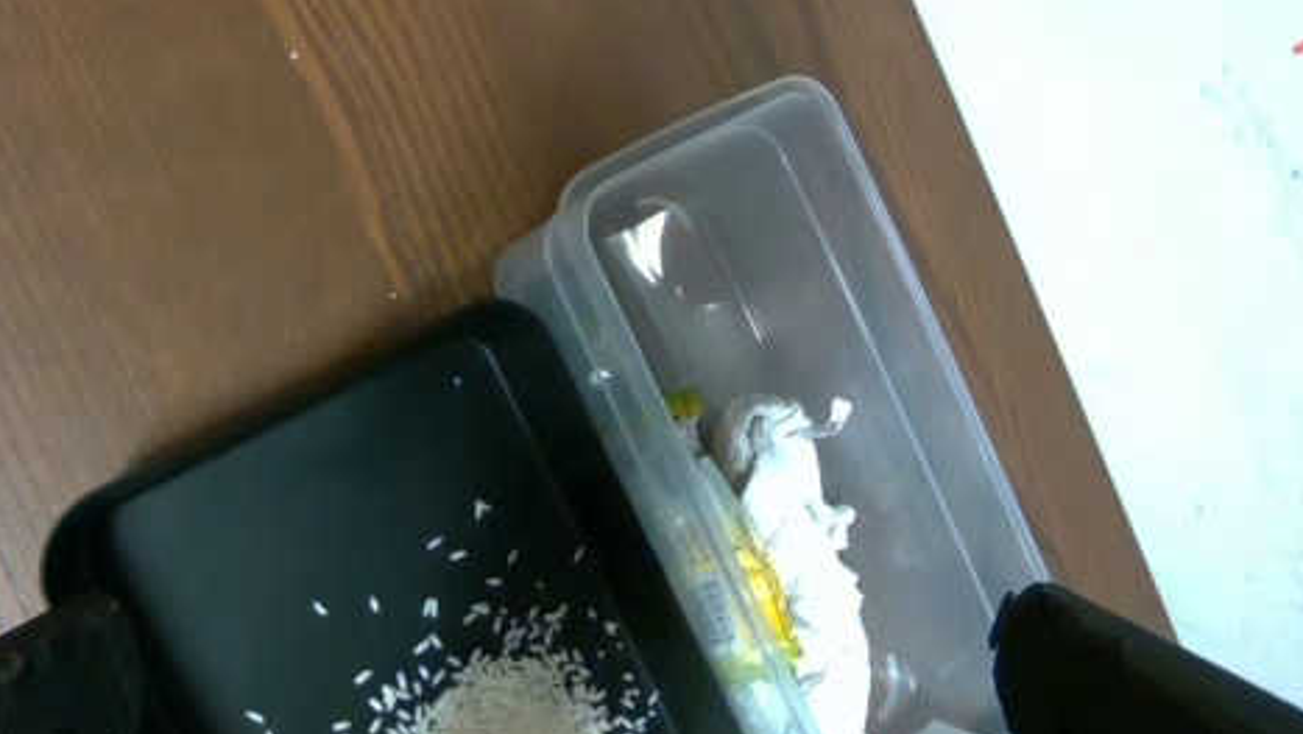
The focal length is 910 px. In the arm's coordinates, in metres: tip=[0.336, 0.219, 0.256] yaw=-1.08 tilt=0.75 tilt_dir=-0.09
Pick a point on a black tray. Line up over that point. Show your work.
Black tray: at (288, 520)
Where the gripper would land: (224, 507)
Offset right in the picture ≈ 0.023 m
Offset up in the picture ≈ -0.006 m
Picture right, in the arm's axes = (cos(yaw), sin(yaw)) = (cos(-1.08), sin(-1.08)) = (0.471, -0.882)
Picture up, in the arm's axes = (-sin(yaw), cos(yaw)) = (0.882, 0.471)
Move = offset right × picture right + offset up × picture up = 0.023 × (0.471, -0.882) + (-0.006) × (0.882, 0.471) = (0.006, -0.023) m
Goal = tip + move = (0.336, 0.219) + (0.006, -0.023) = (0.342, 0.196) m
Length of the move = √(0.006² + (-0.023)²) = 0.024 m
Lined up before the move (within 0.02 m)? 0.024 ≥ 0.02, so no
